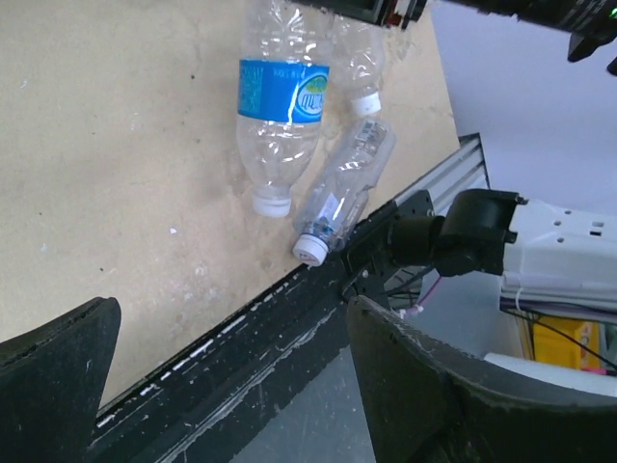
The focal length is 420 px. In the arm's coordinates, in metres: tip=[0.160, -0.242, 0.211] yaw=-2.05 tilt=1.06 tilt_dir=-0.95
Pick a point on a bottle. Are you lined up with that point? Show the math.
Bottle: at (287, 28)
Spot straight below the gripper: (71, 277)
Error right in the picture ≈ 0.103 m
Error up in the picture ≈ 0.172 m
Picture right, in the arm's axes = (cos(yaw), sin(yaw)) = (cos(-2.05), sin(-2.05)) = (-0.461, -0.887)
Picture up, in the arm's axes = (-sin(yaw), cos(yaw)) = (0.887, -0.461)
Move = error right × picture right + error up × picture up = 0.103 × (-0.461, -0.887) + 0.172 × (0.887, -0.461) = (0.105, -0.171) m
Goal = tip + move = (0.160, -0.242) + (0.105, -0.171) = (0.265, -0.413) m
Distance to move = √(0.105² + (-0.171)²) = 0.201 m
Lined up (within 0.02 m)? 0.201 ≥ 0.02, so no
